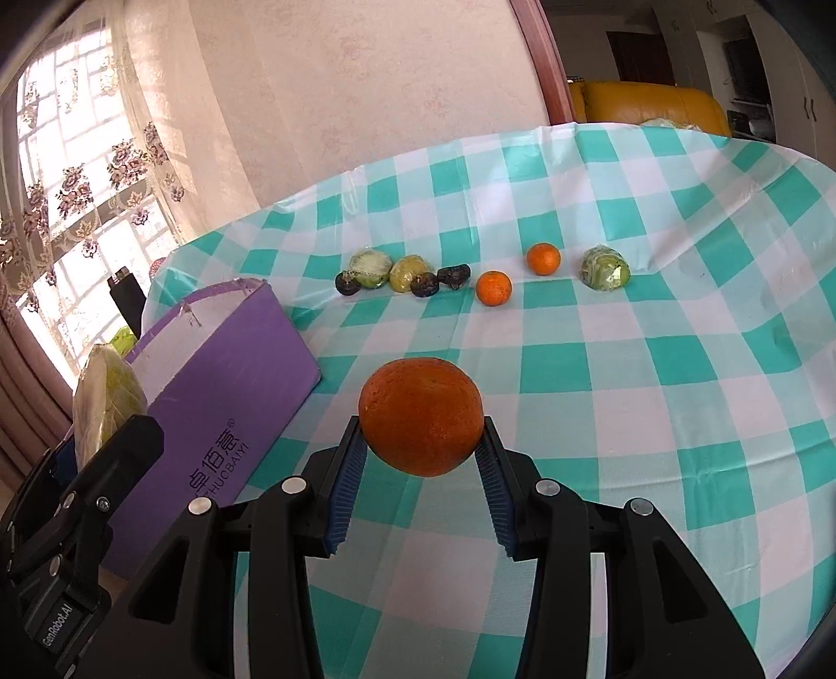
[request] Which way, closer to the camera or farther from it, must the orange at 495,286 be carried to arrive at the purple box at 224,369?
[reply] closer
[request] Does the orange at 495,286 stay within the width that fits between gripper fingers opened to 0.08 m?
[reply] yes
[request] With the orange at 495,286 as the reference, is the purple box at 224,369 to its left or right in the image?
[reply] left
